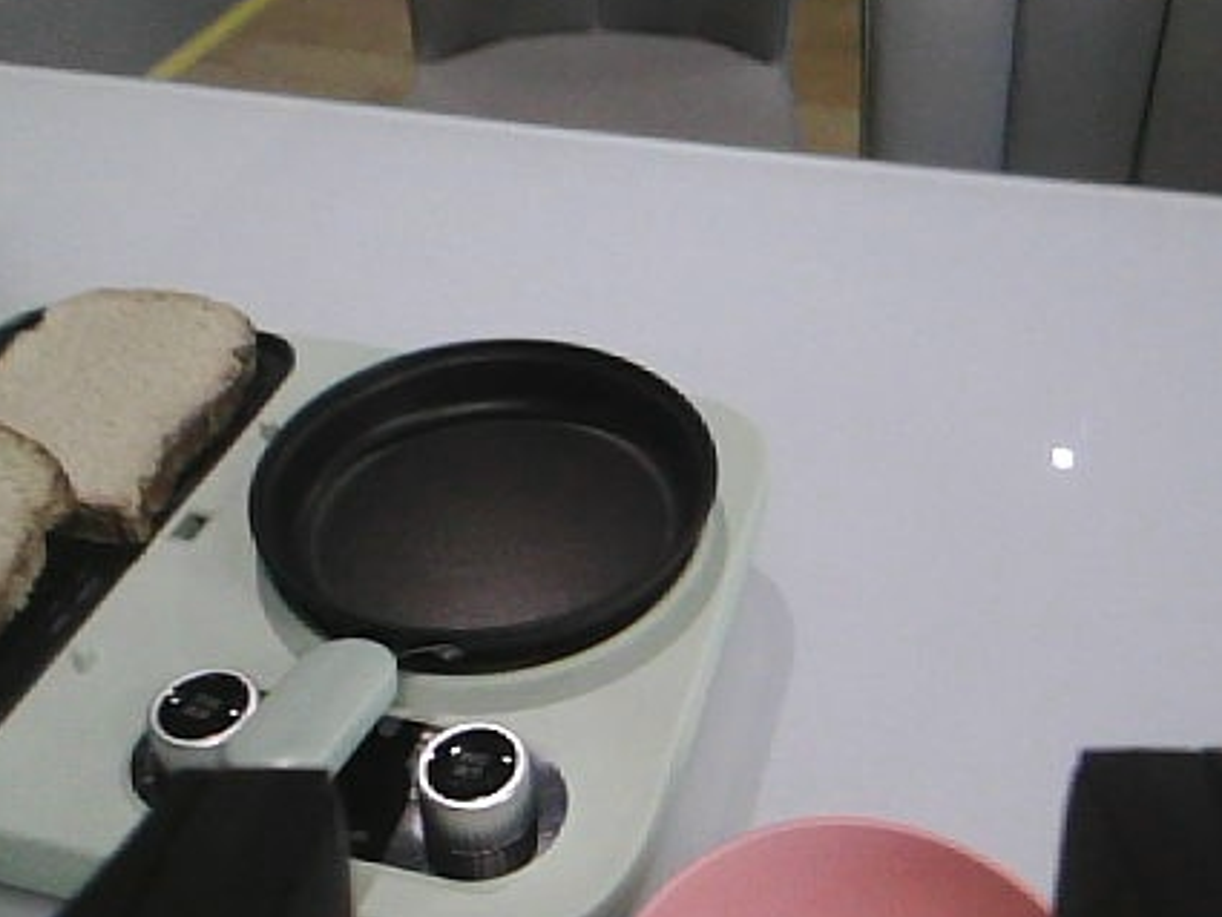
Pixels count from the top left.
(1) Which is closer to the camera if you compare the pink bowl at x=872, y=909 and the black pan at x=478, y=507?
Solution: pink bowl
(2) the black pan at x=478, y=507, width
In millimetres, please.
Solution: 158
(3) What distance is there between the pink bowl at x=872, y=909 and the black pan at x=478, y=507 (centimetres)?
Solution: 20.5
